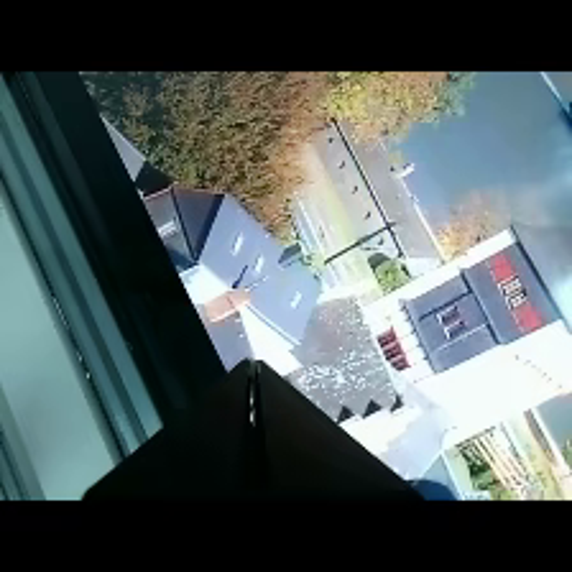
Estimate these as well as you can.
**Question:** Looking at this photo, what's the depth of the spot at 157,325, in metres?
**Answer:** 0.475 m from the camera.

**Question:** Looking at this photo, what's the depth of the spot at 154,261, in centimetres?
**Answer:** Maybe 48.6 cm.

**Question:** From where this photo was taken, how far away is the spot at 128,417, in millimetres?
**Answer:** The spot at 128,417 sits about 466 mm away.

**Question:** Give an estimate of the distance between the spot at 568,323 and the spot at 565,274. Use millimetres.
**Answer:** roughly 34 mm

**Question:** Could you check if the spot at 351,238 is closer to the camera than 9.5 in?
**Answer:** Nope

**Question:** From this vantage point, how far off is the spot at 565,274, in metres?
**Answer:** 0.404 m from the camera.

